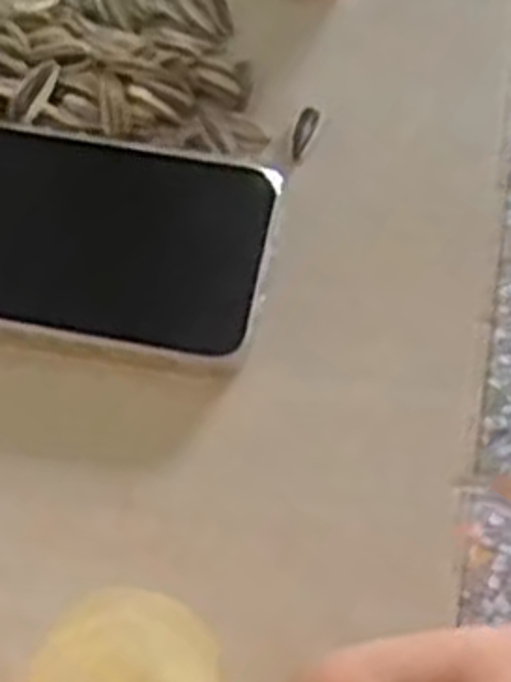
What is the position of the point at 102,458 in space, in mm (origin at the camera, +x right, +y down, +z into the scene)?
(-45, 35, 359)

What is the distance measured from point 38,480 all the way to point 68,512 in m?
0.01

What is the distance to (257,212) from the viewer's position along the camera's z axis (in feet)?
1.28

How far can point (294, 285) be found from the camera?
0.38 m

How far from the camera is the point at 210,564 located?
13.68 inches

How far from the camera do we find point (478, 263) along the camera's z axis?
401mm

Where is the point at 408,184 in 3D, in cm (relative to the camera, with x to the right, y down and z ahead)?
(5.0, -5.1, 41.0)

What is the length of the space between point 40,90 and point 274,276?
10.2cm

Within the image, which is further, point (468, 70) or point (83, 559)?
point (468, 70)

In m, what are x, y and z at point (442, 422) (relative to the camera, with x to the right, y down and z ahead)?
(0.056, 0.025, 0.373)

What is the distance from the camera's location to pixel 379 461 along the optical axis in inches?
14.39

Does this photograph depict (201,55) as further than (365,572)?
Yes

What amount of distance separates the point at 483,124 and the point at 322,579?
177 millimetres

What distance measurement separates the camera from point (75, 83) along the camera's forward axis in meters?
0.41

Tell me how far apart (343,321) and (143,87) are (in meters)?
0.10

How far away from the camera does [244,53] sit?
1.394 ft

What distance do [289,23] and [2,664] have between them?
23.4 centimetres

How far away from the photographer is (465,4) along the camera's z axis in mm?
455

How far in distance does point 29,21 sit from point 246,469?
0.17m

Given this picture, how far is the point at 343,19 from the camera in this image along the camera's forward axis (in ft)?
1.40
